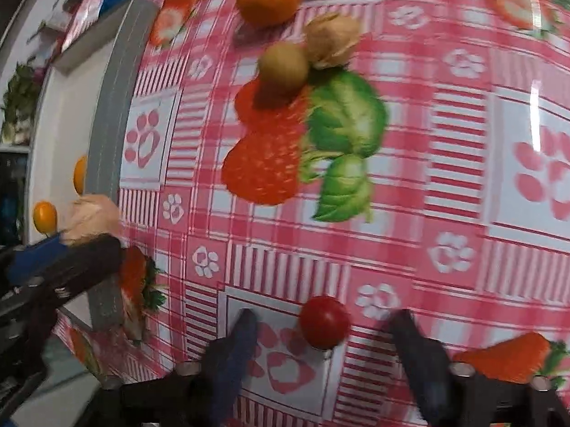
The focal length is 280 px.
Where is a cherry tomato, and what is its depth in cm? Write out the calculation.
Position in the image: (325, 322)
Edges: (305, 303), (343, 341)
Apparent size = sqrt((343 - 305)**2 + (341 - 303)**2) = 54 px
Physical size ~ 2.5 cm
Depth = focal length * physical size / apparent size = 280 * 2.5 / 54 = 13.0 cm
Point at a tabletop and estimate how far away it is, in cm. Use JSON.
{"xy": [459, 204], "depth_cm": 11.4}
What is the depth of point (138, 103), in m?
0.17
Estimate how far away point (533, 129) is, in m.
0.10
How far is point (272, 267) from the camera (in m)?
0.14
